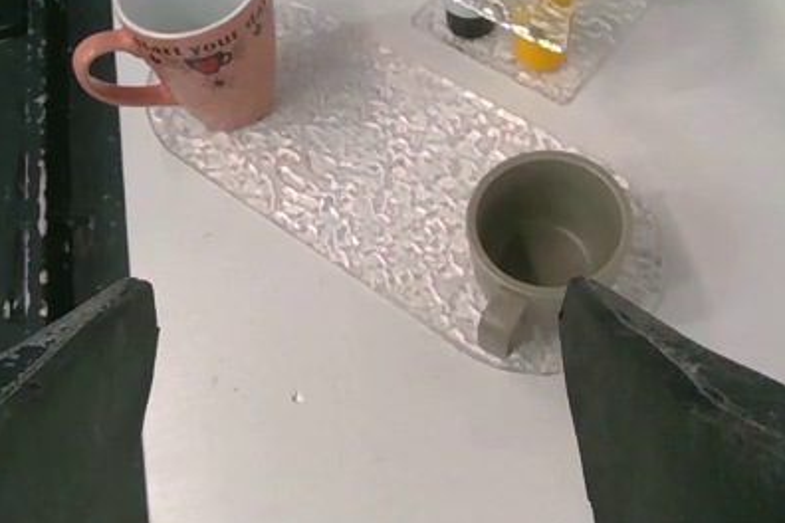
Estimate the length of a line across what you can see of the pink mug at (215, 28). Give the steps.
Real size ≈ 7.4 cm
Endpoints: (117, 4), (277, 44)
Size in the image = √((277 - 117)² + (44 - 4)²) = 165 px
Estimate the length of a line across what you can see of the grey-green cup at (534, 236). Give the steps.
Real size ≈ 7.1 cm
Endpoints: (476, 279), (615, 179)
Size in the image = √((615 - 476)² + (279 - 179)²) = 171 px
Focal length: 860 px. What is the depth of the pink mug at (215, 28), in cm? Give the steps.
Distance = focal length · real size / size in the image = 860 · 7.4 / 165 = 38.6 cm
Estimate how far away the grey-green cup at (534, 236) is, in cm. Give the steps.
Distance = focal length · real size / size in the image = 860 · 7.1 / 171 = 35.7 cm
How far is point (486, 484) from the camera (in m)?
0.351
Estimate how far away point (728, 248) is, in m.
0.393
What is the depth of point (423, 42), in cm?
47.1
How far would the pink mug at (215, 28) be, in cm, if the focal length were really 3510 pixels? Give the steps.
Distance = focal length · real size / size in the image = 3510 · 7.4 / 165 = 157.4 cm
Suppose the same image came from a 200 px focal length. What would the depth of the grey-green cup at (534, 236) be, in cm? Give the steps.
Distance = focal length · real size / size in the image = 200 · 7.1 / 171 = 8.3 cm
